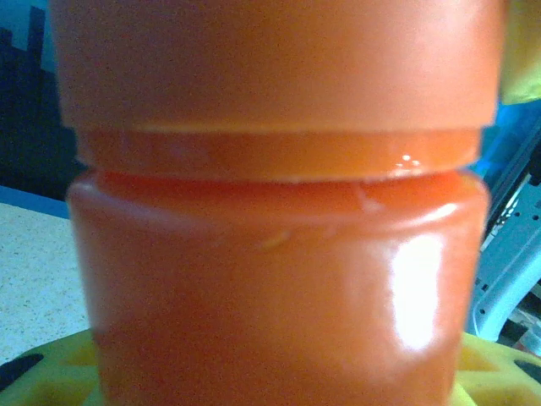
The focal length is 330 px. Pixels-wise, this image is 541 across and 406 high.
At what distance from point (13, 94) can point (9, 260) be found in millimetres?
274

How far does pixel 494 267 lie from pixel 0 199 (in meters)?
0.74

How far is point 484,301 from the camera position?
379 millimetres

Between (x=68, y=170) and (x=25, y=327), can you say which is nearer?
(x=25, y=327)

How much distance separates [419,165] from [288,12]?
28 mm

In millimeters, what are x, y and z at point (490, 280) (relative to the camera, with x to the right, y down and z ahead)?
(255, 90, 378)

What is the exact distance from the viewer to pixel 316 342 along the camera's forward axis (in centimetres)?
4.5

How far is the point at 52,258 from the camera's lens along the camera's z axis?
1.521 ft

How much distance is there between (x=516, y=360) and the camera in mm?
63

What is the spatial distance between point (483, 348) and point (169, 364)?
0.201ft

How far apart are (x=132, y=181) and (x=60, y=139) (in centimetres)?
62.2

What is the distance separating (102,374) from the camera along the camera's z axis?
57 mm

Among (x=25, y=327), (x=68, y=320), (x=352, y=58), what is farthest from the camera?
(x=68, y=320)

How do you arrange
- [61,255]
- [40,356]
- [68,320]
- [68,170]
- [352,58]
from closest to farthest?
[352,58], [40,356], [68,320], [61,255], [68,170]

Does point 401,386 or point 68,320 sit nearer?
point 401,386

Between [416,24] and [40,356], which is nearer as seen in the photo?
[416,24]

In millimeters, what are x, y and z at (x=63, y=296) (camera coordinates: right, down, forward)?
(-262, 119, 413)

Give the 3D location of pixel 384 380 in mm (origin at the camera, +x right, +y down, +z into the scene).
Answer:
(17, 27, 49)

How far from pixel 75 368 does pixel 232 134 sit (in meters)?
0.05

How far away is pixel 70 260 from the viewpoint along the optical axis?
1.548 ft

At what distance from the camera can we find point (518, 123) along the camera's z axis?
62.7 centimetres

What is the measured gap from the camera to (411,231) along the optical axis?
0.05m

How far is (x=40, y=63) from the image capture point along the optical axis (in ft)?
1.67
